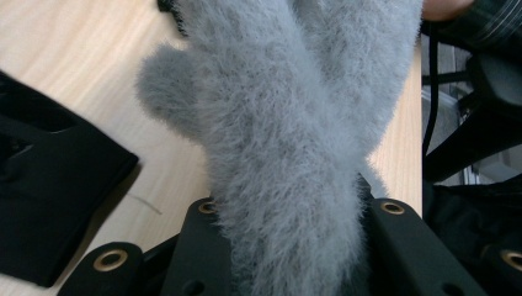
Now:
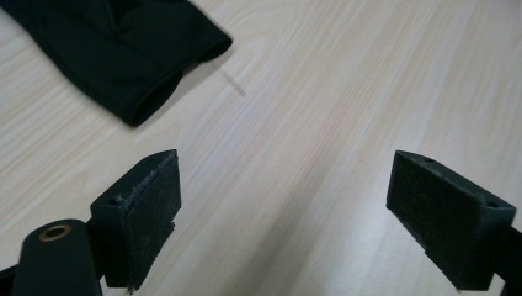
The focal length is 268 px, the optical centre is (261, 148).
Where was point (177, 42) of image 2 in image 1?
[81, 180]
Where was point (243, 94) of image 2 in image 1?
[160, 213]
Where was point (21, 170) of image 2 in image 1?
out of view
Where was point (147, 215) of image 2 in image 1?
on the gripper
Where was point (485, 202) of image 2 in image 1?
on the gripper
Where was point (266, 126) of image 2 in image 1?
hidden
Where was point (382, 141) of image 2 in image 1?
hidden
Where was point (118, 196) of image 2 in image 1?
on the gripper
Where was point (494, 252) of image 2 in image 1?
on the gripper
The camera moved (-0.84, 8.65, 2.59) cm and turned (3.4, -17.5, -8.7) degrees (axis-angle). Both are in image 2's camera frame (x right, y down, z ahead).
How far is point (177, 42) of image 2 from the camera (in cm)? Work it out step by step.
Match in image 1: (81, 180)
Lens distortion: small
Corrected for the turn = (81, 180) rotated by (-3.4, 17.5, 8.7) degrees = (178, 172)
Disparity in y = 172 − 42 = 130 px
Pixels from centre = 172 − 148 = 24 px
Depth = (focal length × move down − pixels from centre × move ahead) / disparity = (268 × 8.65 − 24 × 2.59) / 130 = (2318.2 − 62.16) / 130 = 2256.04 / 130 = 17.4 cm
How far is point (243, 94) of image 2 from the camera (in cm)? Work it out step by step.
Match in image 1: (160, 213)
Lens distortion: small
Corrected for the turn = (160, 213) rotated by (-3.4, 17.5, 8.7) degrees = (236, 216)
Disparity in y = 216 − 94 = 122 px
Pixels from centre = 216 − 148 = 68 px
Depth = (focal length × move down − pixels from centre × move ahead) / disparity = (268 × 8.65 − 68 × 2.59) / 122 = (2318.2 − 176.12) / 122 = 2142.08 / 122 = 17.6 cm
